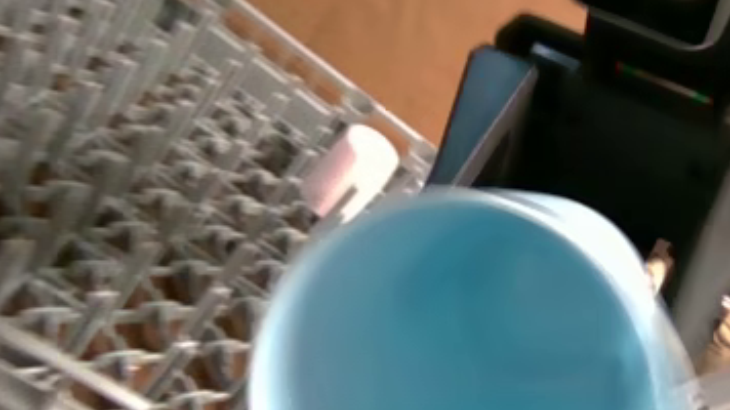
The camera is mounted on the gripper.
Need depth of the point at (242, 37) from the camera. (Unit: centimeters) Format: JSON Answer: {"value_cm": 75.8}
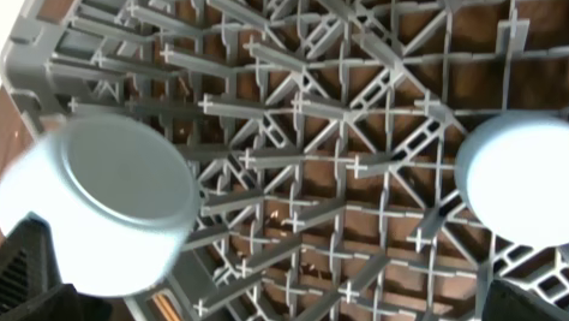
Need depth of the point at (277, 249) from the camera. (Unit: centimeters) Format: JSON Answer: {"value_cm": 31.2}
